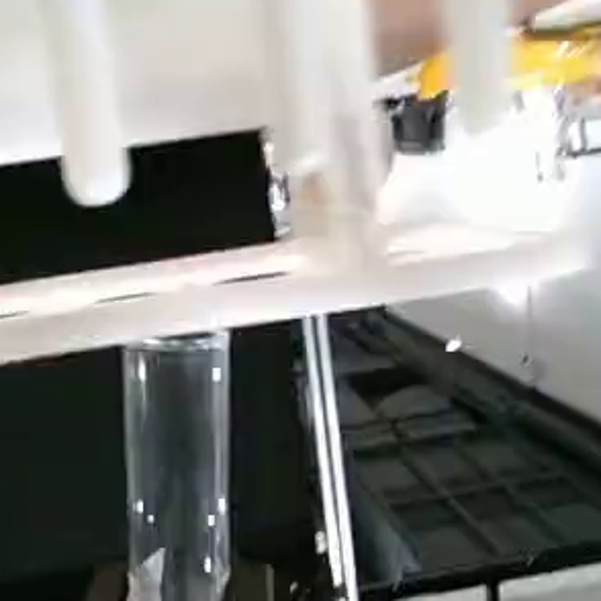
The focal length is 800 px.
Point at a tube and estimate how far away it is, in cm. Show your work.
Location: (176, 377)
Opposite edges: (129, 578), (227, 578)
Size in the image = 227 - 129 = 98 px
Physical size ≈ 1.8 cm
Distance = focal length * physical size / size in the image = 800 * 1.8 / 98 = 14.7 cm
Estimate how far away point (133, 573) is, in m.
0.143
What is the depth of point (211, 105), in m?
0.141
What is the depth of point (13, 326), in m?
0.121
